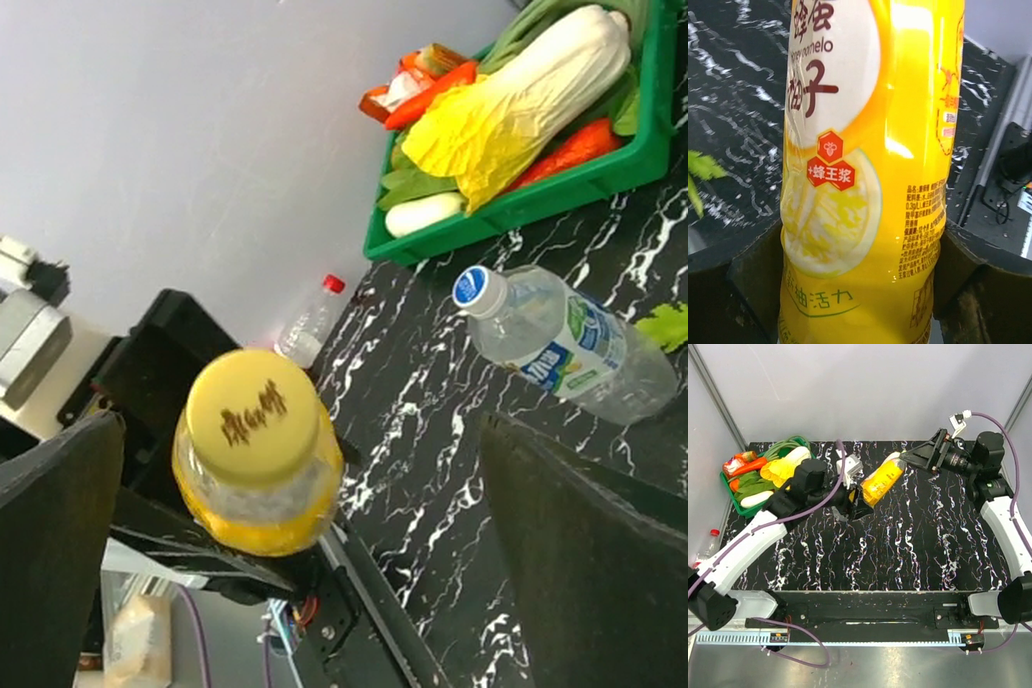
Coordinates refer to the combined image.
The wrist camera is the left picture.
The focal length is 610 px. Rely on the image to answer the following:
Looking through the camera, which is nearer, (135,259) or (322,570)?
(322,570)

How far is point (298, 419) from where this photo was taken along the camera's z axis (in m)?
0.131

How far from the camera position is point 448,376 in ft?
2.214

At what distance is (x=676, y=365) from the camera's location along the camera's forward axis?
0.478m

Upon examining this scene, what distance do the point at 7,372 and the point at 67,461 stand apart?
14.2cm

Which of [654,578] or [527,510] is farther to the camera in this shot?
[527,510]

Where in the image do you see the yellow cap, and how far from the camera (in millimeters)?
(255, 417), 130 millimeters

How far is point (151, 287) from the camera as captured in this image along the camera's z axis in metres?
0.828

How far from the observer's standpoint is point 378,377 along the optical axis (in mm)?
773

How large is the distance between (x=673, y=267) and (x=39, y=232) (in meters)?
0.704

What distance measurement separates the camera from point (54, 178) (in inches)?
28.81

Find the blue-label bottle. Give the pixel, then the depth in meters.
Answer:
(564, 341), 0.394 meters

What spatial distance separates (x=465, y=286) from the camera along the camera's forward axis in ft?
1.302

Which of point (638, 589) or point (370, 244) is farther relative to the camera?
point (370, 244)

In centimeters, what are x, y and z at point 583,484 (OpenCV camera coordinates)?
(3.7, 2.2, 9.7)

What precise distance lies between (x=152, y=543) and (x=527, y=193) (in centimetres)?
47.0

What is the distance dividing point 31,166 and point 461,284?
0.583 meters

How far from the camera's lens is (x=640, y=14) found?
0.533m

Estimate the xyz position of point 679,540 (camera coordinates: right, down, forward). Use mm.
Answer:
(39, 23, 73)
